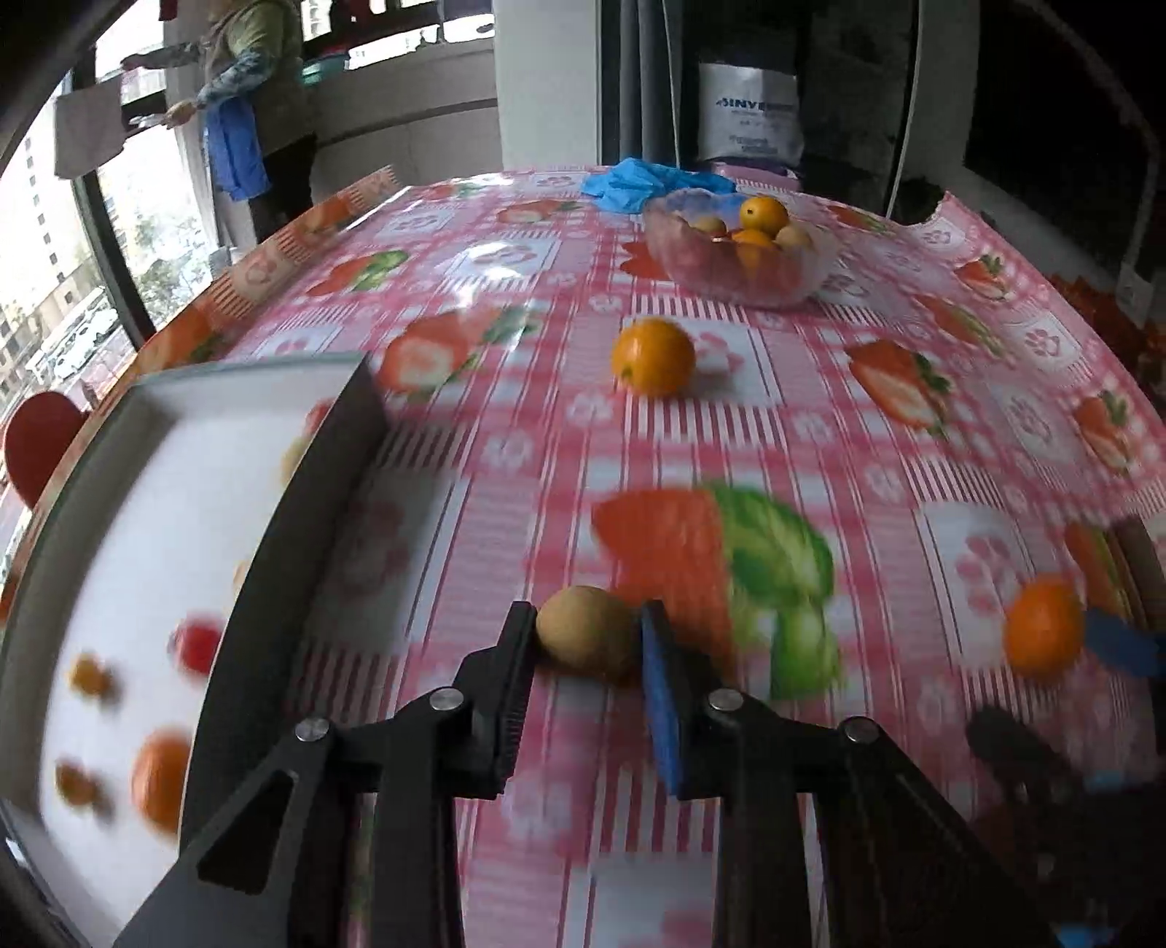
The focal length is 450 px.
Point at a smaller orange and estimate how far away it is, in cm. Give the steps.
Position in the image: (654, 356)
Edge pixels: (617, 339), (690, 376)
Apparent size = √((690 − 617)² + (376 − 339)²) = 82 px
True size ≈ 3.3 cm
Distance = focal length × true size / apparent size = 450 × 3.3 / 82 = 18.1 cm
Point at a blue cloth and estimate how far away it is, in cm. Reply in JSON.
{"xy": [621, 189], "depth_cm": 34.9}
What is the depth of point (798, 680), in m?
0.12
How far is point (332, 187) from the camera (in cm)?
101.9
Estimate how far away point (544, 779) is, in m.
0.10
